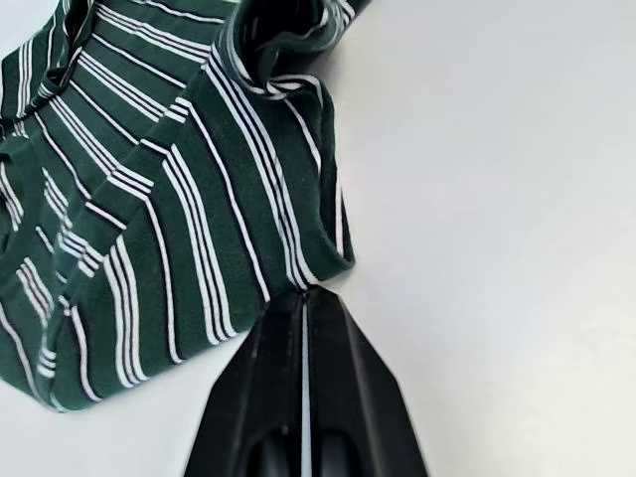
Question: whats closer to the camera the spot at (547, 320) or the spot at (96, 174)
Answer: the spot at (547, 320)

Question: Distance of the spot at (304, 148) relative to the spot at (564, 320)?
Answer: about 9.3 cm

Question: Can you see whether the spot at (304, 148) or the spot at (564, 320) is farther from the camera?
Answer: the spot at (304, 148)

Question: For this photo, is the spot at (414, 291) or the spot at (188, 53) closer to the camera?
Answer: the spot at (414, 291)

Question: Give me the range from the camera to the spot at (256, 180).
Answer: about 11.0 cm

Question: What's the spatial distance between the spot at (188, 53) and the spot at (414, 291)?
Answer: about 18.0 cm

